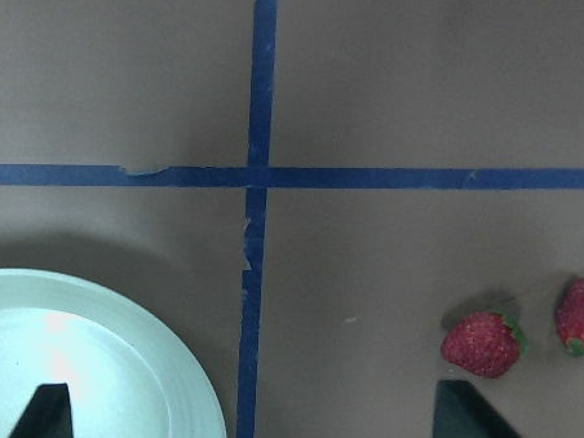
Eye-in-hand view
Operator: How far is the berry near (486, 344) in front of your fingers, counting only the direction they point?
Robot: ~4.7 inches.
Operator: Looking at the image, how far left or right of the fingertips is the berry near (486, 344)?
Robot: Right by 4.5 inches.
